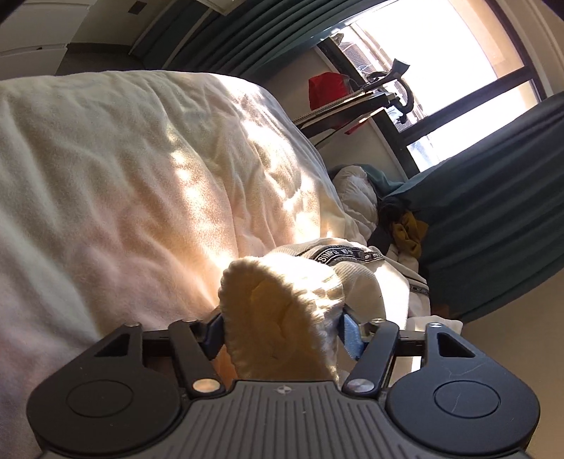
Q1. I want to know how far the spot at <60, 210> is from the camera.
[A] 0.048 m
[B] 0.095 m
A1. [B]

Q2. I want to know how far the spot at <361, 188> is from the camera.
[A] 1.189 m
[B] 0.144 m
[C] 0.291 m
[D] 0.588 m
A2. [A]

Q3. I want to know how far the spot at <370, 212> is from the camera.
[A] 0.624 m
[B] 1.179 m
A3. [B]

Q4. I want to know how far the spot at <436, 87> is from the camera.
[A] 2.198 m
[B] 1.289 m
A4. [B]

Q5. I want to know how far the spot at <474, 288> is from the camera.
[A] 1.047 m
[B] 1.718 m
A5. [B]

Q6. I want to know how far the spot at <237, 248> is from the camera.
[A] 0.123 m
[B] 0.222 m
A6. [B]

